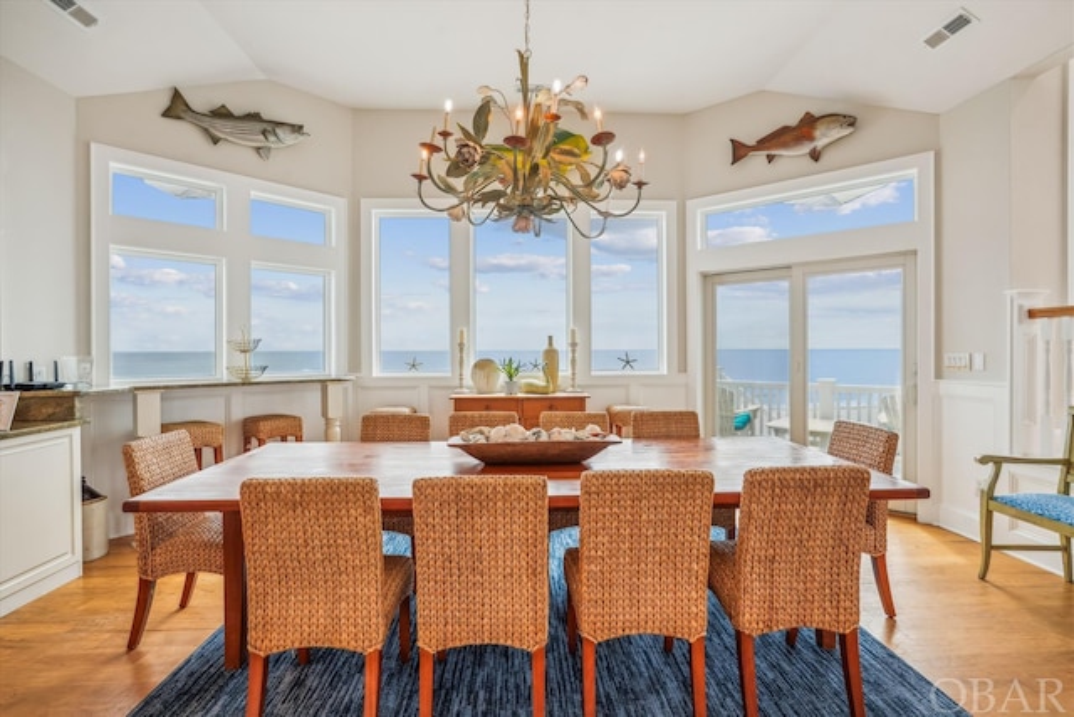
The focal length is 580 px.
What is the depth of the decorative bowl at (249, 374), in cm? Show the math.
Endpoints: (227, 371), (266, 371)
True size ≈ 30.9 cm
Size in pixels = 266 − 227 = 39 px
Depth = focal length × true size / size in pixels = 580 × 30.9 / 39 = 459.5 cm
